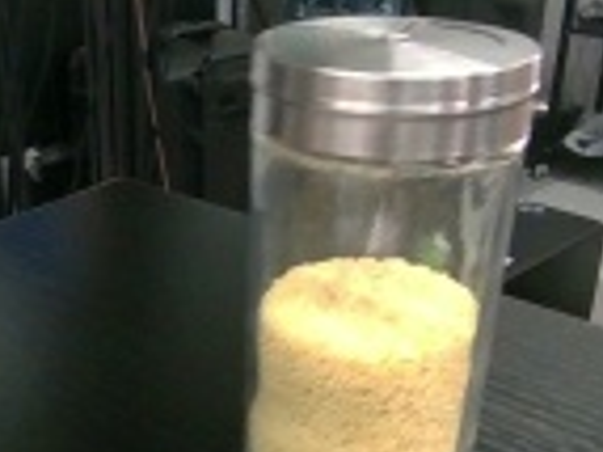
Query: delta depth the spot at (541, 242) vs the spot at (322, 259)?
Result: Depth difference is 1575 mm.
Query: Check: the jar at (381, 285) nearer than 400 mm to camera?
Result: Yes
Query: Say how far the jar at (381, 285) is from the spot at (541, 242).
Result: Roughly 1625 mm.
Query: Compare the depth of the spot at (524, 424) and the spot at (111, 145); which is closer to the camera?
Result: The spot at (524, 424) is closer.
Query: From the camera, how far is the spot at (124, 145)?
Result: Roughly 1364 mm.
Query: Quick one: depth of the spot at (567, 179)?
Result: 3105 mm, roughly.
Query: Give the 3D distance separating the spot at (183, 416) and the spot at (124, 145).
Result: approx 1167 mm
